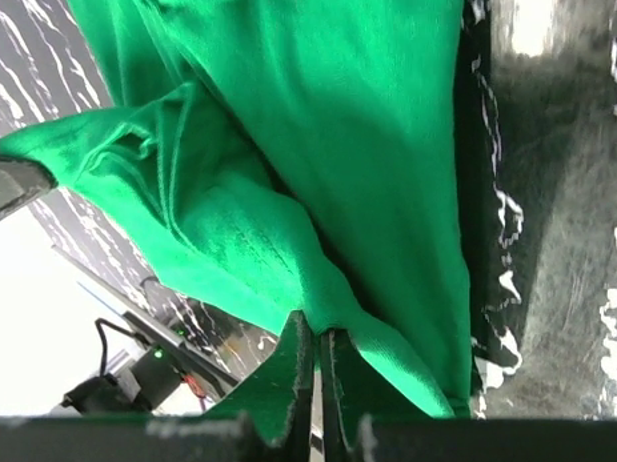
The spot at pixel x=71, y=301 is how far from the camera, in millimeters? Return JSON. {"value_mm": 896}
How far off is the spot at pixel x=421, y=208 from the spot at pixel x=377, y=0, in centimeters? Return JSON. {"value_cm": 6.3}
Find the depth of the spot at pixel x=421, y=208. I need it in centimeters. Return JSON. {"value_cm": 16.4}
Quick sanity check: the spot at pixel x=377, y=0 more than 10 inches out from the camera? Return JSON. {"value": false}
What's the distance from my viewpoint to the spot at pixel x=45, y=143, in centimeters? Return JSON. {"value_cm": 23.2}
